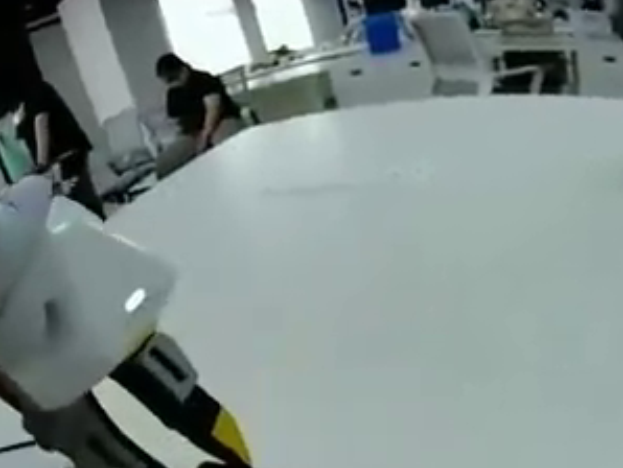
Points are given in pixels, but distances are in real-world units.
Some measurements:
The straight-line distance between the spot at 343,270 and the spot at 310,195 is 24 centimeters.
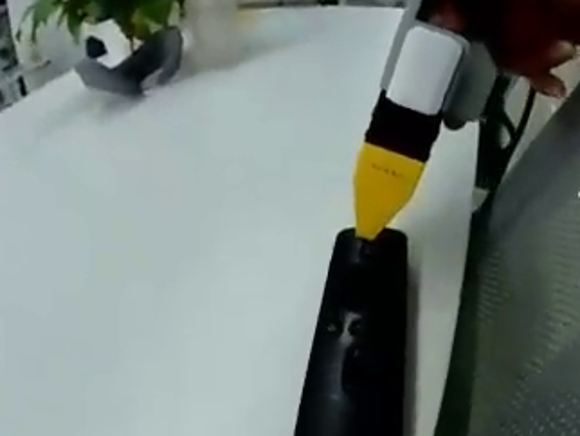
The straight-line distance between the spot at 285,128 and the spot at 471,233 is 19 centimeters.
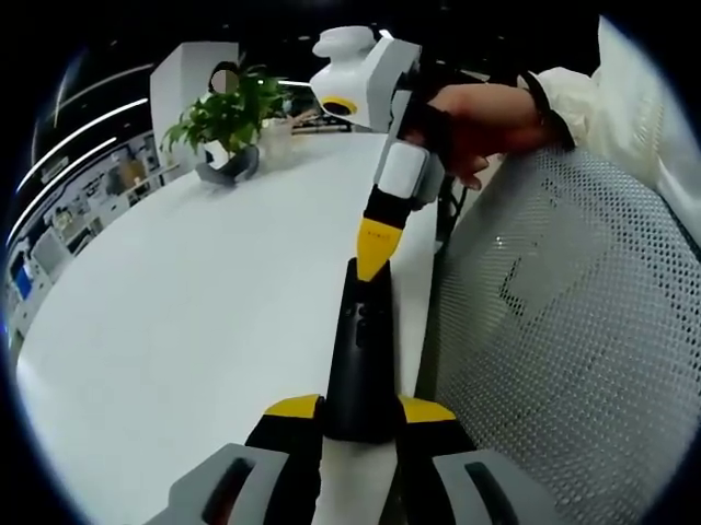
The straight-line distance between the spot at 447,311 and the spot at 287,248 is 17 centimeters.
